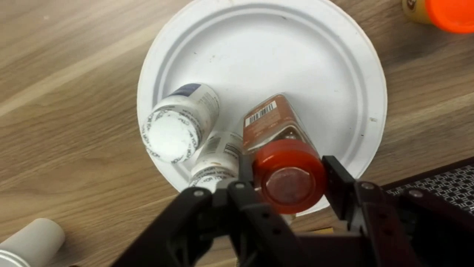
### How far are the spice jar at [290, 179] and the plain white cap at [172, 134] from each other, in cm?
8.4

### For a two-finger grasp, how wide is the plain white cap at [172, 134], in cm?
3.4

### Which of the spice jar at [290, 179] and the plain white cap at [172, 134] is at the greater distance from the camera?
plain white cap

